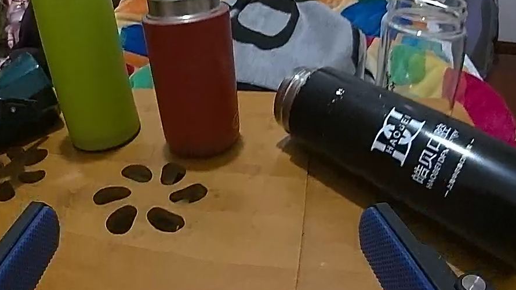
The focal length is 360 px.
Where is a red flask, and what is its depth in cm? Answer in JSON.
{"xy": [193, 75], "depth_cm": 23.8}
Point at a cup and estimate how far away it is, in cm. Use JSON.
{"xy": [20, 93], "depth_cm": 30.2}
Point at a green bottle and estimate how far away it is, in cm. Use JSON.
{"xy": [82, 47], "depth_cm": 25.4}
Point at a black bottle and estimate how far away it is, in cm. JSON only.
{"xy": [427, 168], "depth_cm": 16.4}
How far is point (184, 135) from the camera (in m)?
0.265
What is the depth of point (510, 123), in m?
0.393
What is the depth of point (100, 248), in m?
0.203
